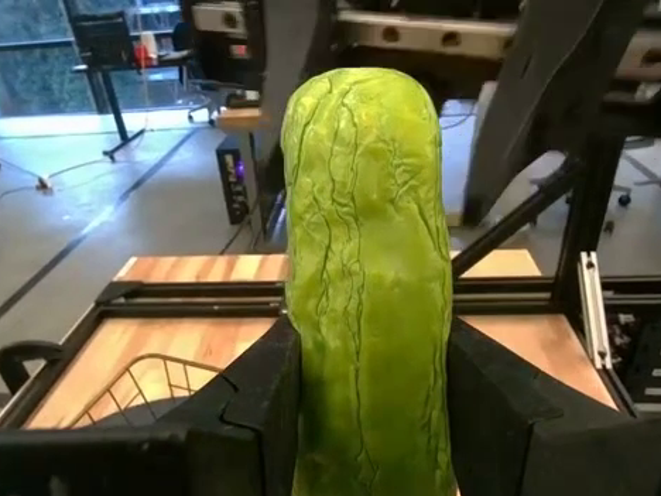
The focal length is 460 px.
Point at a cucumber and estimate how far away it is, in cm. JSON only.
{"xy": [369, 284], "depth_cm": 9.0}
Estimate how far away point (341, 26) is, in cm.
16.4
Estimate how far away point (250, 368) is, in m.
0.077
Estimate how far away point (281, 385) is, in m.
0.076
